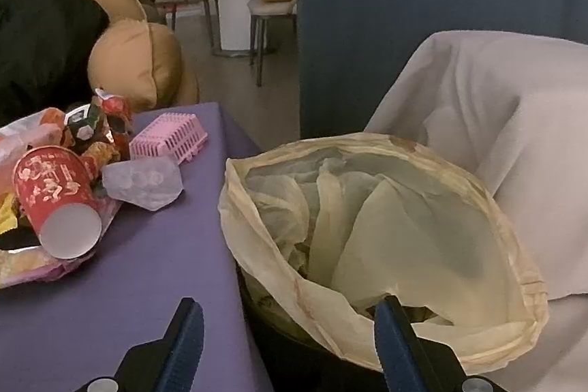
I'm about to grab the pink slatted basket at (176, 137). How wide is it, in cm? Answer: 7.5cm
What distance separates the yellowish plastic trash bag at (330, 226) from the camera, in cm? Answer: 40.6cm
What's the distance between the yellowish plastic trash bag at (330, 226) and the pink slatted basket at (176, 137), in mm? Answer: 184mm
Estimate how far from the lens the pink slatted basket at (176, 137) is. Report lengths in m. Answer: 0.426m
